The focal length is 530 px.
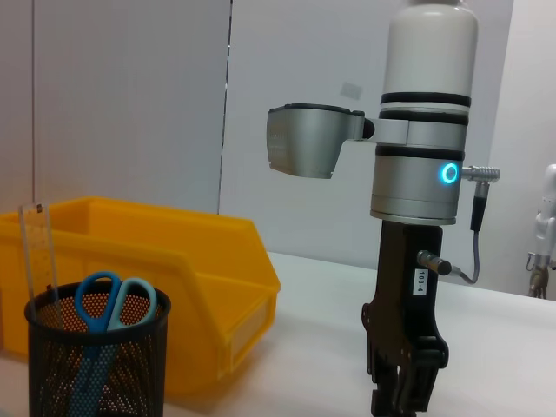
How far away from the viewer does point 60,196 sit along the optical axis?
515mm

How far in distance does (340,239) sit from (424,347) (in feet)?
1.667

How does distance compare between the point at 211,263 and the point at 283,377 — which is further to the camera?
the point at 211,263

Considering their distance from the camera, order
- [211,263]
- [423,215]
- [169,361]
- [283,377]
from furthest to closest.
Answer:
[211,263]
[283,377]
[169,361]
[423,215]

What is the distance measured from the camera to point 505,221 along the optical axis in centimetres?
230.9

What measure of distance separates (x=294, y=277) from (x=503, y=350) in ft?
0.927

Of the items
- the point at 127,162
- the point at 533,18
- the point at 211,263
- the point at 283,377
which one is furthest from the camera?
the point at 533,18

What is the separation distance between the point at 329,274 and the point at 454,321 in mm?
193

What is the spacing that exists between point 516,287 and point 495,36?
1896mm

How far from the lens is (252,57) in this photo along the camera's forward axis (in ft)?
2.656

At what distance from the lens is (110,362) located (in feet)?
0.957

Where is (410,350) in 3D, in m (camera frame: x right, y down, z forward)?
(0.083, 0.084, 0.319)

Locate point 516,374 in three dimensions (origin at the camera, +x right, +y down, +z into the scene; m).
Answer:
(0.233, 0.157, 0.508)

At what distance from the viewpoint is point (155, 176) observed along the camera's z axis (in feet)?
2.205

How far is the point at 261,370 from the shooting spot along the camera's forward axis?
0.472 metres

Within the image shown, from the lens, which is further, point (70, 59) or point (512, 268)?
point (512, 268)

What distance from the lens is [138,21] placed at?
0.593 metres

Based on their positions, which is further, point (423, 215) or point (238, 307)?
point (238, 307)

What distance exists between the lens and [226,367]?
39.6cm

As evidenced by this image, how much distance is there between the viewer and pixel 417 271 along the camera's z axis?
32.7cm

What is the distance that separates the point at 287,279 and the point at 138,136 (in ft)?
0.908

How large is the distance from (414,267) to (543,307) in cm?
47.5

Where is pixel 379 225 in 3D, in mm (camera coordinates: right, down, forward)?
(164, 23, 807)
